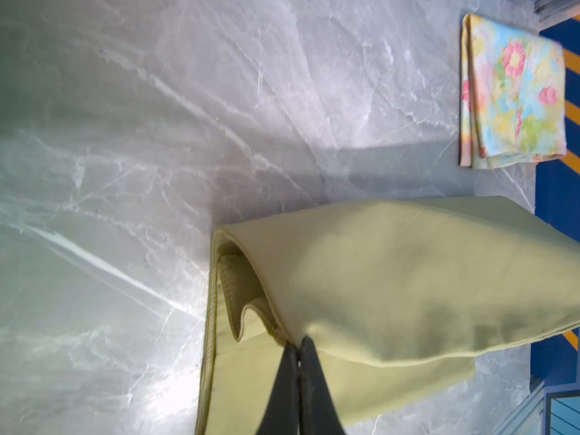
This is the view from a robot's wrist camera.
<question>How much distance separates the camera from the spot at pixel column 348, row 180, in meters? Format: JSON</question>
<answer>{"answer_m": 0.259}</answer>
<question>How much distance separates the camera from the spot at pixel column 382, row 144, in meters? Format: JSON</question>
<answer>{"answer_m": 0.275}</answer>
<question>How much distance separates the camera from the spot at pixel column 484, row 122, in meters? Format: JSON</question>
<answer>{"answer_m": 0.314}</answer>
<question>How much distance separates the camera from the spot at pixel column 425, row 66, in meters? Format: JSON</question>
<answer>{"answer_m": 0.294}</answer>
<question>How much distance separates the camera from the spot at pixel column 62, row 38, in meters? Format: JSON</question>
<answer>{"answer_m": 0.157}</answer>
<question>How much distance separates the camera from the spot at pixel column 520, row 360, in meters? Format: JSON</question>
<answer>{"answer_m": 0.477}</answer>
